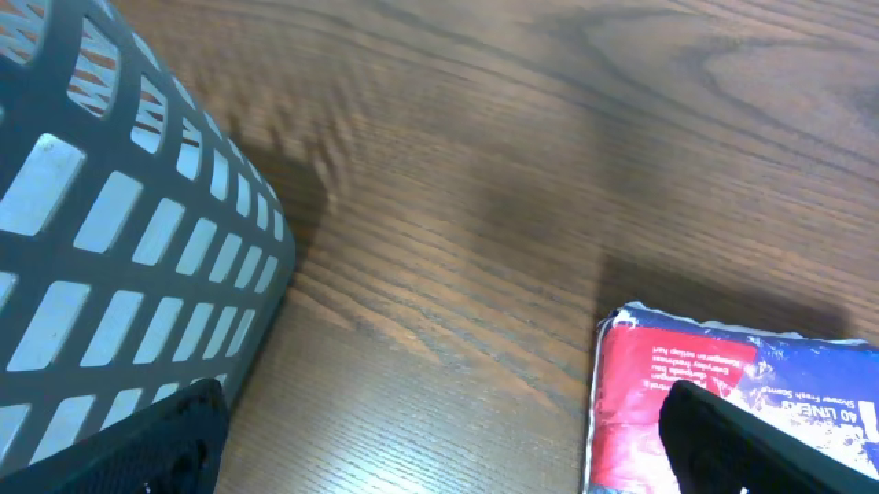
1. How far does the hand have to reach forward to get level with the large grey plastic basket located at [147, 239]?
~6.5 cm
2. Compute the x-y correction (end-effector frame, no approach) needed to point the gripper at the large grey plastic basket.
9.9 cm left / 0.9 cm up
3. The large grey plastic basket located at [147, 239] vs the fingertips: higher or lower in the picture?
higher
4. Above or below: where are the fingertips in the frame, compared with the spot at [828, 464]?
above
